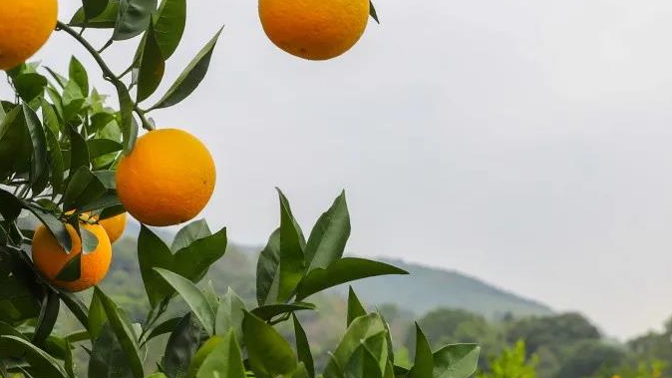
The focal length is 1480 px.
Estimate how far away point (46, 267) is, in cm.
120.4
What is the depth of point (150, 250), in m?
1.14
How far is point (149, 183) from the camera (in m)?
1.05
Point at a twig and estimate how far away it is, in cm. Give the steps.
Location: (107, 72)
Edge pixels: (66, 23), (153, 127)
Span in the image = sqrt((153 - 66)**2 + (127 - 23)**2) = 136 px
Real span ~ 9.6 cm
Distance = focal length * real span / span in the image = 1480 * 9.6 / 136 = 104.5 cm
